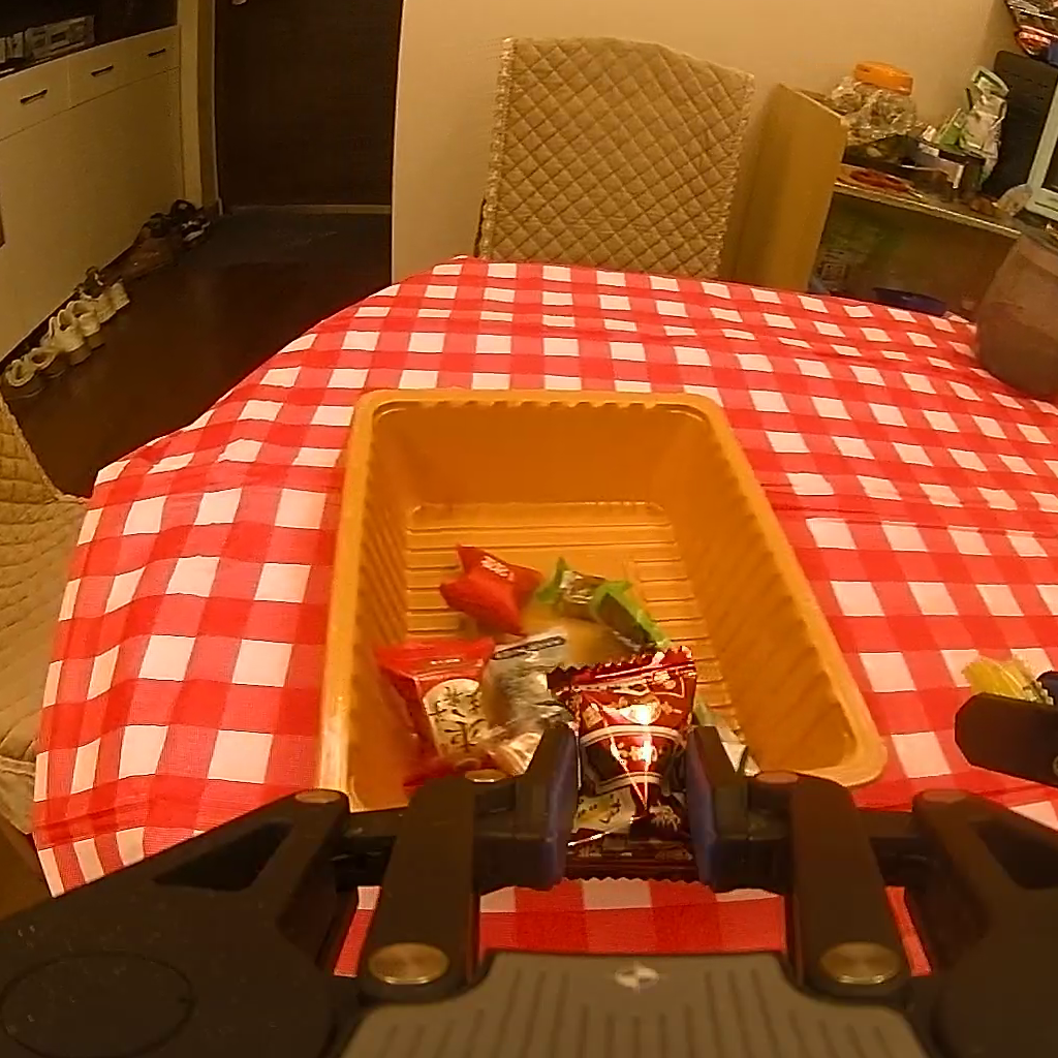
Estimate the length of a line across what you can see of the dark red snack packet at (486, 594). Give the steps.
Actual size ≈ 3.4 cm
Edges: (477, 621), (500, 559)
Apparent size = √((500 - 477)² + (621 - 559)²) = 66 px
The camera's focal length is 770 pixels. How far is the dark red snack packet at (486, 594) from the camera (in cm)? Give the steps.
Distance = focal length · actual size / apparent size = 770 · 3.4 / 66 = 39.7 cm
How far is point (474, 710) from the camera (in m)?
0.316
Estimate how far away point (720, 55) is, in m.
1.271
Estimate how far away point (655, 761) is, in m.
0.146
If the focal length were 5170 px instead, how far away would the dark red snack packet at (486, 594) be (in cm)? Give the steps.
Distance = focal length · actual size / apparent size = 5170 · 3.4 / 66 = 266.3 cm
